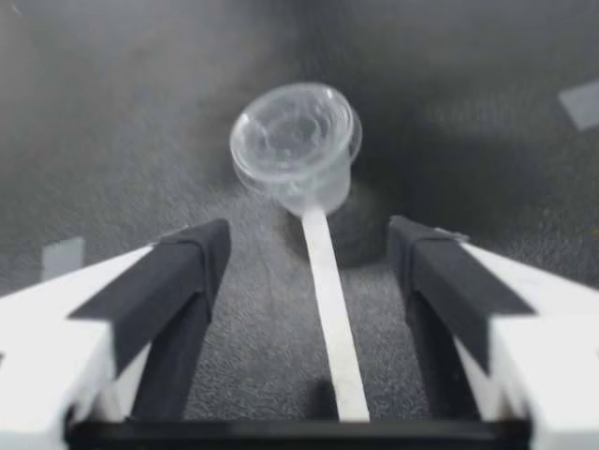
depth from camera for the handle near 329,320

19.8 centimetres

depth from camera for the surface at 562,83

22.2 centimetres

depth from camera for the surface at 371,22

26.7 centimetres

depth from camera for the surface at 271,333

20.2 centimetres

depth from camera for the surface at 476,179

21.1 centimetres

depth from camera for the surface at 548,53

23.1 centimetres

